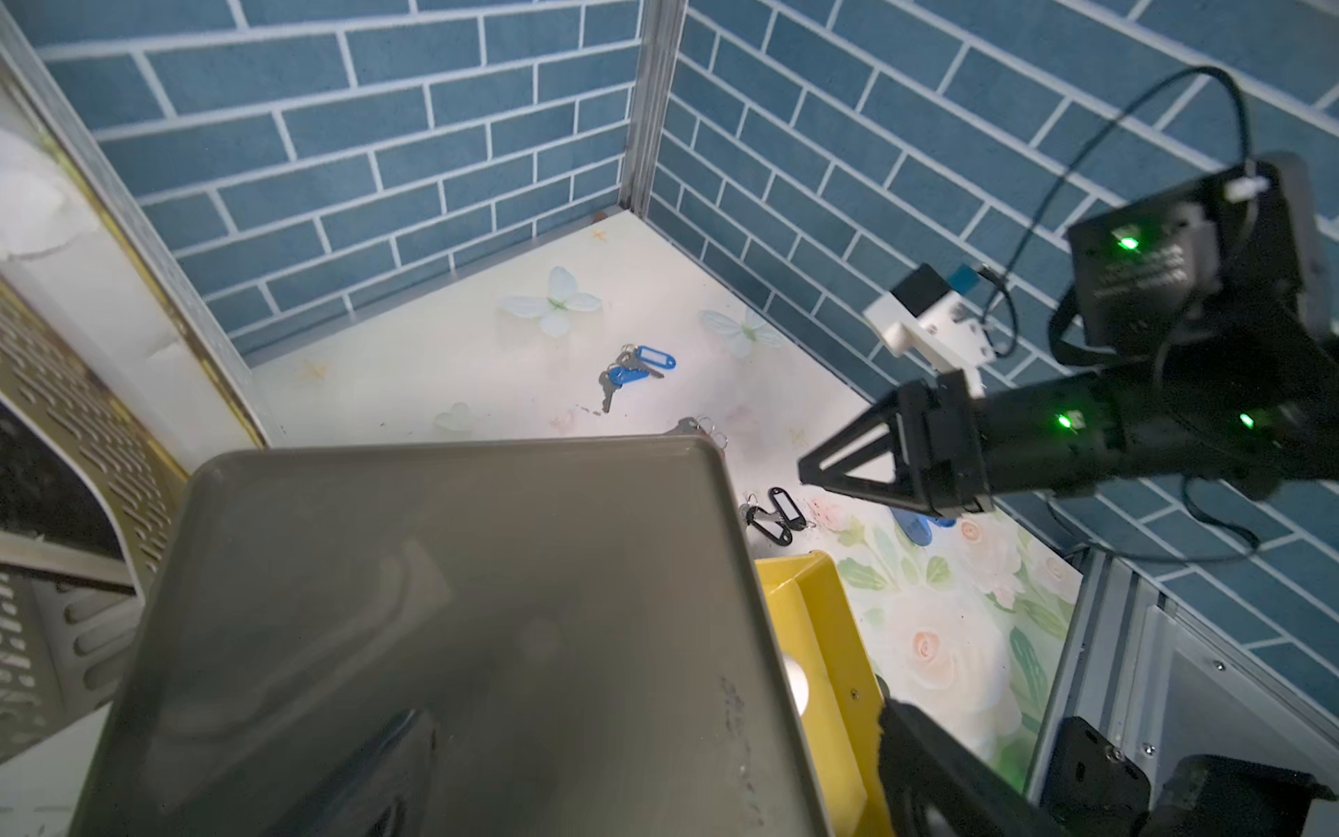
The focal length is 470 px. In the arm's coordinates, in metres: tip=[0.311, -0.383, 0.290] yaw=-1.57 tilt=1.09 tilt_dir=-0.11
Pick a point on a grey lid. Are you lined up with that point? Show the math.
Grey lid: at (471, 632)
Spot straight below the gripper: (607, 746)
Offset right in the picture ≈ -0.048 m
Offset up in the picture ≈ 0.030 m
Picture right, in the arm's axes = (cos(yaw), sin(yaw)) = (cos(-1.57), sin(-1.57)) = (0.001, -1.000)
Picture up, in the arm's axes = (-sin(yaw), cos(yaw)) = (1.000, 0.001)
Move = offset right * picture right + offset up * picture up = -0.048 * (0.001, -1.000) + 0.030 * (1.000, 0.001) = (0.030, 0.048) m
Target = tip + move = (0.311, -0.383) + (0.030, 0.048) = (0.341, -0.335) m
Length of the move = sqrt(0.030^2 + 0.048^2) = 0.057 m
Lined up (within 0.02 m)? 0.057 >= 0.02, so no
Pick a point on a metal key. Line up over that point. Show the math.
Metal key: at (630, 361)
Spot straight below the gripper: (607, 746)
Offset right in the picture ≈ 0.031 m
Offset up in the picture ≈ 0.359 m
Picture right, in the arm's axes = (cos(yaw), sin(yaw)) = (cos(-1.57), sin(-1.57)) = (0.001, -1.000)
Picture up, in the arm's axes = (-sin(yaw), cos(yaw)) = (1.000, 0.001)
Move = offset right * picture right + offset up * picture up = 0.031 * (0.001, -1.000) + 0.359 * (1.000, 0.001) = (0.359, -0.031) m
Target = tip + move = (0.311, -0.383) + (0.359, -0.031) = (0.670, -0.414) m
Length of the move = sqrt(0.359^2 + (-0.031)^2) = 0.360 m
Lined up before moving (within 0.02 m)? 0.360 >= 0.02, so no
